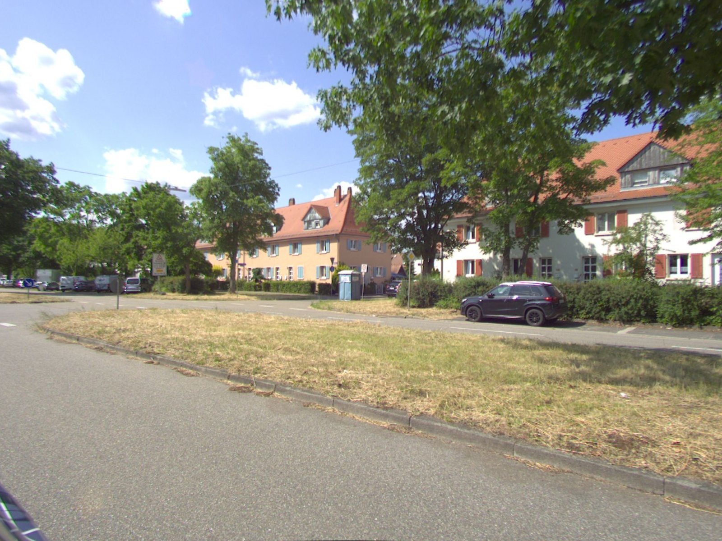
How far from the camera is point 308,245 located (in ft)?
167

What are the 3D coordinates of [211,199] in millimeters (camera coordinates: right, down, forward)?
(-11660, -5388, 34883)

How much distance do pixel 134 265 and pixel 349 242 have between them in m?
30.4

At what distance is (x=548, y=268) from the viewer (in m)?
31.5

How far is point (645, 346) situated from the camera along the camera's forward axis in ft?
42.8

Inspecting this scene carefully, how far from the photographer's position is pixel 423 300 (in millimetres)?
22928

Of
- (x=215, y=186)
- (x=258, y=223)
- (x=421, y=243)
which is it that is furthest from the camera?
(x=258, y=223)

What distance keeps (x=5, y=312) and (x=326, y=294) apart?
25.6 metres

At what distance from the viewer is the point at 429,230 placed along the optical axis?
2903cm

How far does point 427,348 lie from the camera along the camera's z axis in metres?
9.12

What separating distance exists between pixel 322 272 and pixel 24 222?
32.3 metres

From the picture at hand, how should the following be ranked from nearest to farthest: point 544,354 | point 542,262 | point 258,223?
point 544,354
point 542,262
point 258,223

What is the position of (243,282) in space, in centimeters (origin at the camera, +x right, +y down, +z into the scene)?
(-1596, 162, 6096)

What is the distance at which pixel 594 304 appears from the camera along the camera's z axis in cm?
1775

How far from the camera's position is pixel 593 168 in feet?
62.5

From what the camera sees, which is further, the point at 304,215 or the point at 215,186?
the point at 304,215

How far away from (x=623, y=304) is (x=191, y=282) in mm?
37599

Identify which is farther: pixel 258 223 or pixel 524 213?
pixel 258 223

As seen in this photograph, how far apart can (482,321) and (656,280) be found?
22.9 ft

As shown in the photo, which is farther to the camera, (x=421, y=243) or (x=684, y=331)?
(x=421, y=243)

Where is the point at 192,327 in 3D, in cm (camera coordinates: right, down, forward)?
(-507, 166, 1340)

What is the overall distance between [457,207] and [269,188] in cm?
1778

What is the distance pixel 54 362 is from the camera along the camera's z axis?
8711mm
